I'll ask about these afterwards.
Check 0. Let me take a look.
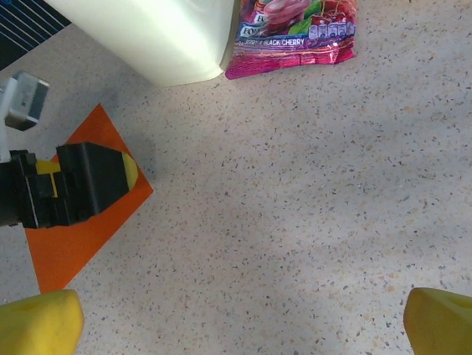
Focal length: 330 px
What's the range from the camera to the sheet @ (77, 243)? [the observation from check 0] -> 15.3 in
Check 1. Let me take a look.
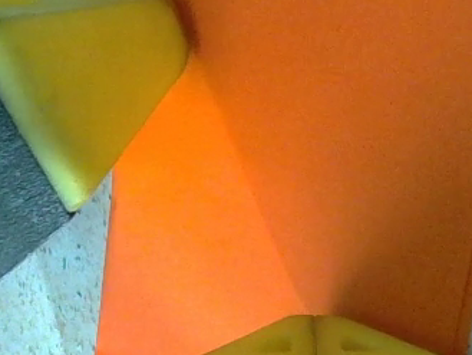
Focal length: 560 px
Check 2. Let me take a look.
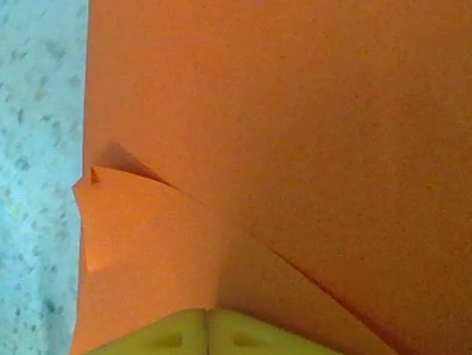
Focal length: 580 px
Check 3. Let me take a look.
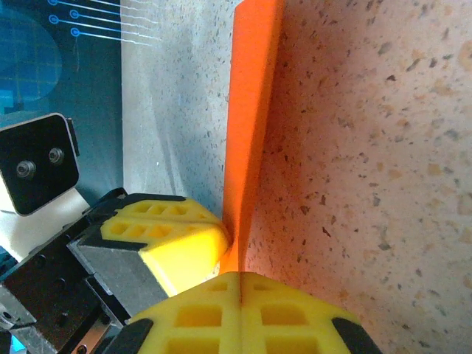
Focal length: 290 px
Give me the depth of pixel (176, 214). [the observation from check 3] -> 6.2 in
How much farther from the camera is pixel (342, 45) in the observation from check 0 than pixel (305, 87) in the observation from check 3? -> 7.4 in
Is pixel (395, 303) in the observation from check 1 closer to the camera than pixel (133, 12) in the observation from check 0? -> yep
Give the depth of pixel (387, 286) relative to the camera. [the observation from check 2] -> 2.9 in
